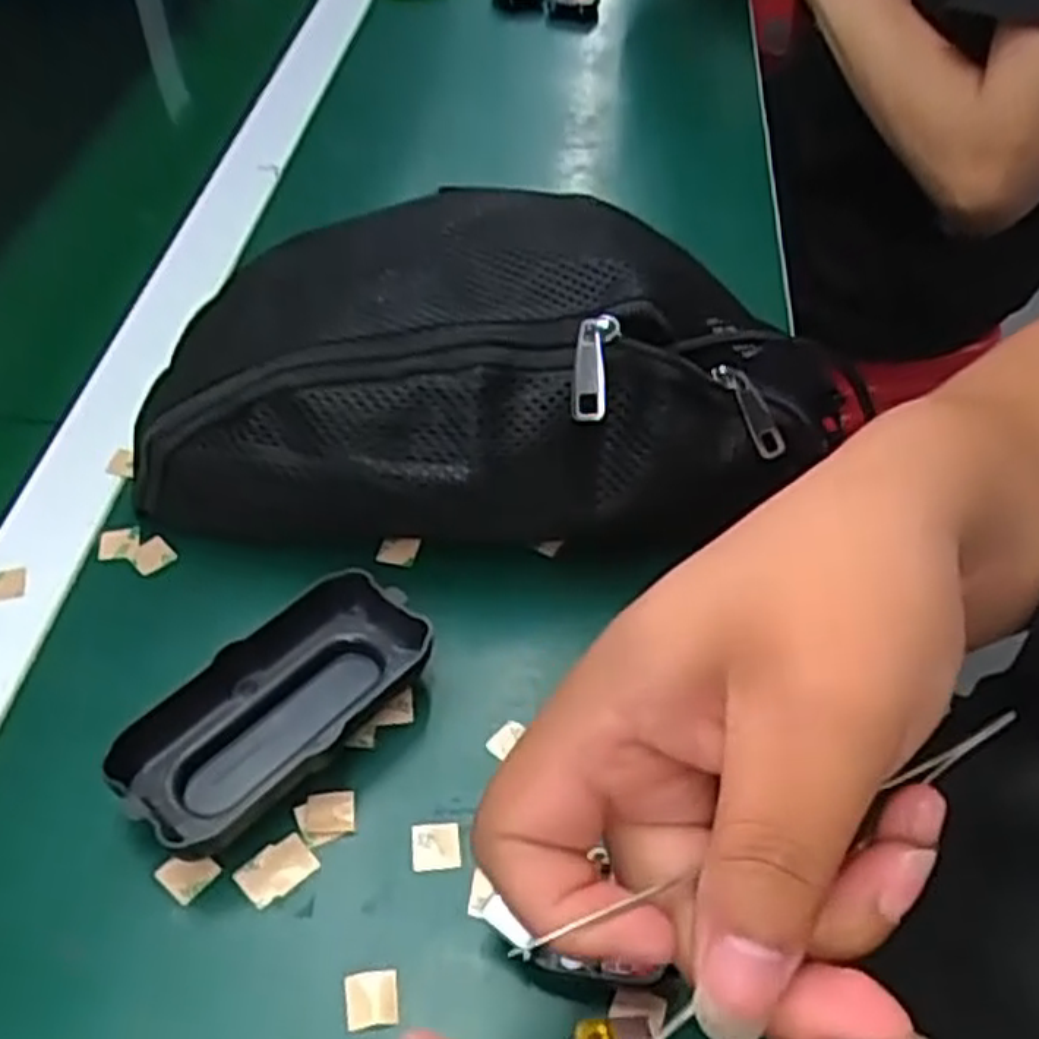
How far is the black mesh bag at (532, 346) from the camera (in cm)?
41.0
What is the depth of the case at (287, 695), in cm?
34.6
